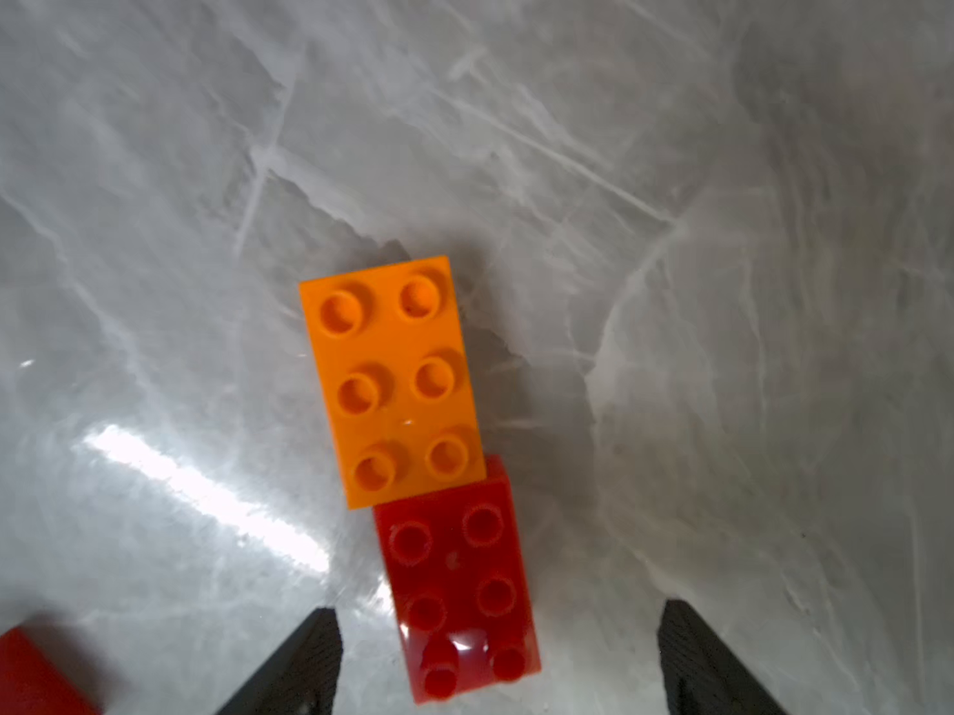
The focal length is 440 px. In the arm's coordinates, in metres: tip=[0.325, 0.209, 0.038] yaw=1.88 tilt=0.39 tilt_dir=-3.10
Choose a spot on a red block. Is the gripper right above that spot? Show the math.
Red block: pixel (449, 541)
Where the gripper would land: (487, 616)
Error right in the picture ~ -0.008 m
Error up in the picture ~ 0.016 m
Picture right, in the arm's axes = (cos(yaw), sin(yaw)) = (cos(1.88), sin(1.88)) = (-0.304, 0.953)
Picture up, in the arm's axes = (-sin(yaw), cos(yaw)) = (-0.953, -0.304)
Move = error right * picture right + error up * picture up = -0.008 * (-0.304, 0.953) + 0.016 * (-0.953, -0.304) = (-0.013, -0.012) m
Target = tip + move = (0.325, 0.209) + (-0.013, -0.012) = (0.312, 0.197) m
Distance to move = sqrt((-0.013)**2 + (-0.012)**2) = 0.018 m
Lined up (within 0.02 m)? 0.018 < 0.02, so yes
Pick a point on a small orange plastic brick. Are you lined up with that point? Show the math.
Small orange plastic brick: pixel (381, 315)
Where the gripper would land: (487, 616)
Error right in the picture ~ -0.023 m
Error up in the picture ~ 0.064 m
Picture right, in the arm's axes = (cos(yaw), sin(yaw)) = (cos(1.88), sin(1.88)) = (-0.304, 0.953)
Picture up, in the arm's axes = (-sin(yaw), cos(yaw)) = (-0.953, -0.304)
Move = error right * picture right + error up * picture up = -0.023 * (-0.304, 0.953) + 0.064 * (-0.953, -0.304) = (-0.054, -0.041) m
Target = tip + move = (0.325, 0.209) + (-0.054, -0.041) = (0.271, 0.168) m
Distance to move = sqrt((-0.054)**2 + (-0.041)**2) = 0.068 m
Lined up (within 0.02 m)? 0.068 >= 0.02, so no
